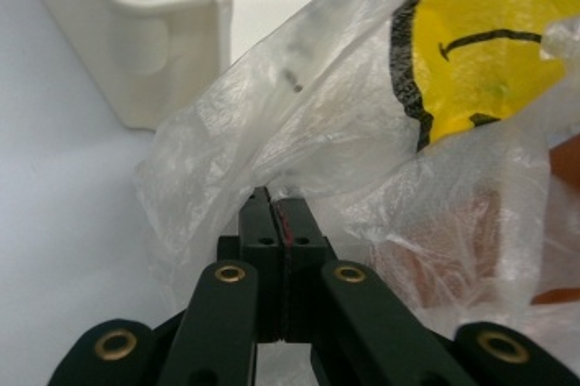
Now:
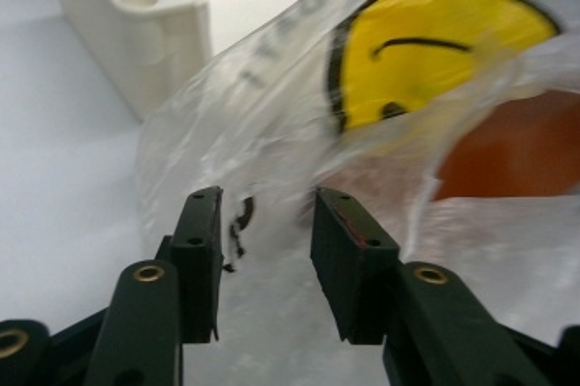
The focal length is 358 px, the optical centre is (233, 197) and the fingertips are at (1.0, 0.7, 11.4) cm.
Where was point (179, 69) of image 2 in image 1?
[185, 74]
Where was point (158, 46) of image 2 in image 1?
[161, 49]
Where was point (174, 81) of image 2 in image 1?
[178, 87]
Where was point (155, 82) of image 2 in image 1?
[151, 86]
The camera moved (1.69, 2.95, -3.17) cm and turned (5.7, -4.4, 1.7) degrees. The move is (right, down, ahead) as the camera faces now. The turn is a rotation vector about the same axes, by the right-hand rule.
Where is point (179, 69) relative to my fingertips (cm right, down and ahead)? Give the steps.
In image 1: (185, 74)
Lens distortion: small
Corrected for the turn = (185, 74) rotated by (-5.7, 4.4, -1.7) degrees = (211, 114)
Disparity in y = 114 - 69 = 45 px
Pixels from centre = 114 - 197 = -83 px
Depth = (focal length * move down - pixels from centre * move ahead) / disparity = (358 * 2.95 - (-83) * (-3.17)) / 45 = (1056.1 - 263.11) / 45 = 792.99 / 45 = 17.6 cm
Right of the camera = (x - centre x) * depth / focal length = (179 - 233) * 17.6 / 358 = -2.7 cm
Down from the camera = (y - centre y) * depth / focal length = (69 - 197) * 17.6 / 358 = -6.3 cm
From the fingertips = (right, down, depth) - fingertips = (-2.7, -6.3, 17.6) - (1.0, 0.7, 11.4) = (-3.7, -7.0, 6.2) cm
Between the fingers? no
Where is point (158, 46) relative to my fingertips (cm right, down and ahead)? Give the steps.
In image 1: (161, 49)
Lens distortion: small
Corrected for the turn = (161, 49) rotated by (-5.7, 4.4, -1.7) degrees = (188, 92)
Disparity in y = 92 - 46 = 46 px
Pixels from centre = 92 - 197 = -105 px
Depth = (focal length * move down - pixels from centre * move ahead) / disparity = (358 * 2.95 - (-105) * (-3.17)) / 46 = (1056.1 - 332.85) / 46 = 723.25 / 46 = 15.7 cm
Right of the camera = (x - centre x) * depth / focal length = (158 - 233) * 15.7 / 358 = -3.3 cm
Down from the camera = (y - centre y) * depth / focal length = (46 - 197) * 15.7 / 358 = -6.6 cm
From the fingertips = (right, down, depth) - fingertips = (-3.3, -6.6, 15.7) - (1.0, 0.7, 11.4) = (-4.3, -7.3, 4.3) cm
Between the fingers? no
